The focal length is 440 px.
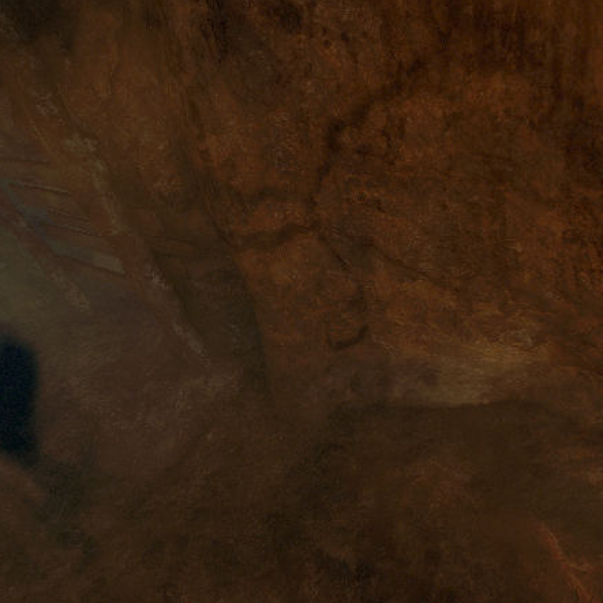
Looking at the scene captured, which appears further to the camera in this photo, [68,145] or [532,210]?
[68,145]

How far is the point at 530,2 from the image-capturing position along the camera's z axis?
1816mm

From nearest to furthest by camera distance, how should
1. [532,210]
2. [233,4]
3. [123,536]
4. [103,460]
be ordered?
[532,210], [233,4], [123,536], [103,460]

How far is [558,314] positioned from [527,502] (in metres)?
1.56

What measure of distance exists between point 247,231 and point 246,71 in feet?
4.02

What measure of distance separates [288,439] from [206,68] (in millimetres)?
3108

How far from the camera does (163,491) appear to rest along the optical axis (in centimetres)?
423

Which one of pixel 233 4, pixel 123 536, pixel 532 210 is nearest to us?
pixel 532 210

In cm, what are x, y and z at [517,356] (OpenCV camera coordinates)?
(181, 47, 343)

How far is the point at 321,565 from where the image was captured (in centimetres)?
327

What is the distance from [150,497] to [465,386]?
10.5 ft

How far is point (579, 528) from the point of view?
9.71 feet

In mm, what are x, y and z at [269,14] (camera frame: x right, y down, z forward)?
(-143, -1461, 2449)

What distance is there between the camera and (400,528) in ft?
10.8

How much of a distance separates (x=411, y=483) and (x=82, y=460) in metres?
3.49

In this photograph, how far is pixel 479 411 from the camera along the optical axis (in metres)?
3.96

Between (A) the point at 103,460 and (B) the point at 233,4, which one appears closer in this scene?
(B) the point at 233,4

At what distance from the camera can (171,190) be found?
4298mm

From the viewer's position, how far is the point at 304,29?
2.42m

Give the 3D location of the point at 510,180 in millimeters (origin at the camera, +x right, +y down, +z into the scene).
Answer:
(1166, -660, 2373)

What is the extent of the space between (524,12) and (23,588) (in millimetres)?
5356

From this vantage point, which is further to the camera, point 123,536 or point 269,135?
point 123,536

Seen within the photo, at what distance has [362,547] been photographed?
3.26 meters
